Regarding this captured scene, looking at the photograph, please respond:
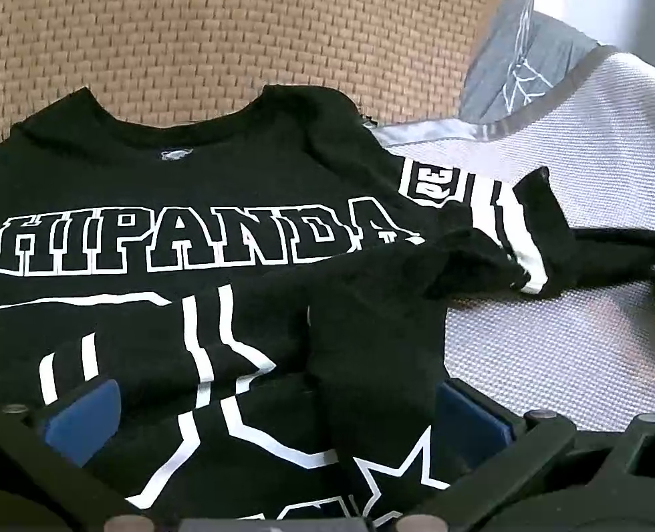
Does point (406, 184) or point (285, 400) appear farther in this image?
point (406, 184)

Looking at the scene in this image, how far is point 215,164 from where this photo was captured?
419 mm

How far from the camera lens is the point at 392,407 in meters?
0.204

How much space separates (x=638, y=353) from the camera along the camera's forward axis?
0.300 meters

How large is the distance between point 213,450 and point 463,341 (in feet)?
0.542

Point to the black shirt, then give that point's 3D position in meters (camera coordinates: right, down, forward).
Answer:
[166,244], at (-0.109, -0.015, 0.326)

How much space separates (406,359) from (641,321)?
0.222 metres

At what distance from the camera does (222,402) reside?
22.1cm

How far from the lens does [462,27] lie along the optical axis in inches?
20.22

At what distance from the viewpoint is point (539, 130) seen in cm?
50.8

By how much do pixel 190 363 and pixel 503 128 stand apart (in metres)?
0.448

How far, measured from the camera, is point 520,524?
0.191ft

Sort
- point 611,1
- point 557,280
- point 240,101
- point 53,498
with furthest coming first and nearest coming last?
point 611,1 > point 240,101 > point 557,280 > point 53,498

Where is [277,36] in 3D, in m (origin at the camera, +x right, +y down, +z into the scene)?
(-0.046, -0.227, 0.456)

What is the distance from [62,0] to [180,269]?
29.7 cm

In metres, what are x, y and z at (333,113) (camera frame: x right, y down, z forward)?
(0.007, -0.138, 0.439)

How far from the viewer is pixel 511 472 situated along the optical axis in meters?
0.074

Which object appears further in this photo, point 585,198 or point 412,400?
point 585,198
